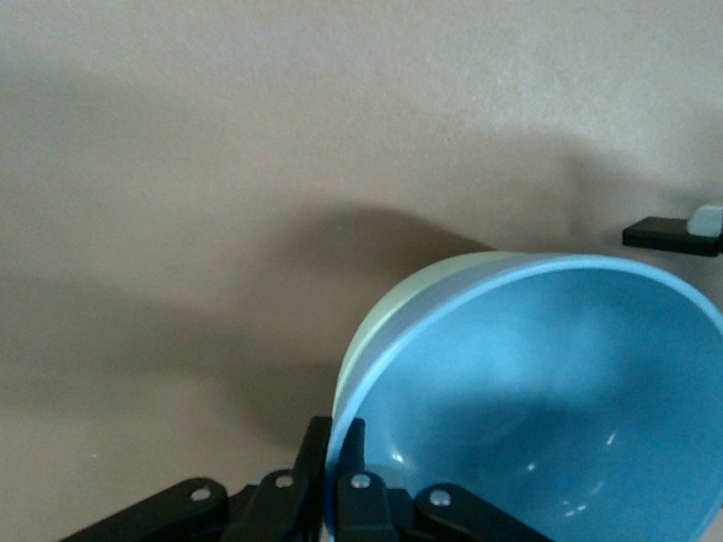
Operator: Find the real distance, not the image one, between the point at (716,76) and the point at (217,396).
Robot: about 27.1 centimeters
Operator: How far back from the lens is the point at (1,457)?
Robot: about 22.2 centimeters
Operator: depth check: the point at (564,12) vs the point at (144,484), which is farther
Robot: the point at (144,484)
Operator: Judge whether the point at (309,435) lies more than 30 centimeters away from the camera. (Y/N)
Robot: N
